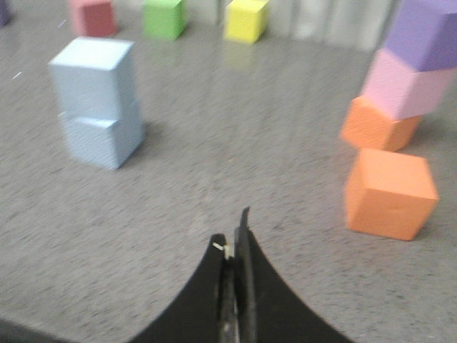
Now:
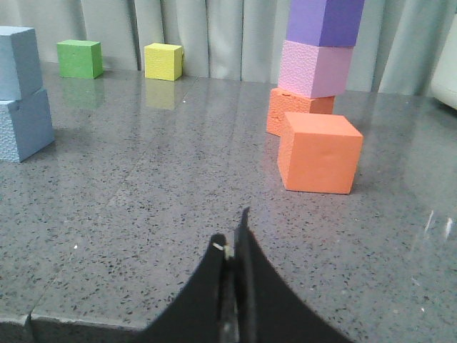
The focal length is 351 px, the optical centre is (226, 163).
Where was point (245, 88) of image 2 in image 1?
[328, 58]
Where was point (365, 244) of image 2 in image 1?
[411, 309]
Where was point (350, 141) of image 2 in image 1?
[420, 202]
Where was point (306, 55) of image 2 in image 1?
[400, 77]
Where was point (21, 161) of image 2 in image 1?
[118, 169]
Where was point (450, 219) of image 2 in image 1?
out of view
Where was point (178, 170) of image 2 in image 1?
[249, 191]
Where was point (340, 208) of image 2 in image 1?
[397, 260]
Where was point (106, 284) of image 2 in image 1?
hidden
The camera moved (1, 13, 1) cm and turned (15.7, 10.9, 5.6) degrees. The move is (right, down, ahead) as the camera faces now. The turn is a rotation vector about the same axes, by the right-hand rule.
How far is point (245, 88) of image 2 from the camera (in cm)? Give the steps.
Same point in image 1: (328, 58)
Lens distortion: small
Without the rotation = (328, 58) rotated by (-15.7, -10.9, -5.6) degrees = (250, 154)
Parallax in y = 154 - 88 = 66 px
Pixels from centre = 154 - 163 = -9 px
Depth = (focal length × move down - pixels from centre × move ahead) / parallax = (351 × 13 - (-9) × 1) / 66 = (4563 - (-9)) / 66 = 4572 / 66 = 69.3 cm
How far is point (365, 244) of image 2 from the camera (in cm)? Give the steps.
Same point in image 1: (411, 309)
Lens distortion: small
Without the rotation = (411, 309) rotated by (-15.7, -10.9, -5.6) degrees = (372, 401)
Parallax in y = 401 - 244 = 157 px
Pixels from centre = 401 - 163 = 238 px
Depth = (focal length × move down - pixels from centre × move ahead) / parallax = (351 × 13 - 238 × 1) / 157 = (4563 - 238) / 157 = 4325 / 157 = 27.5 cm
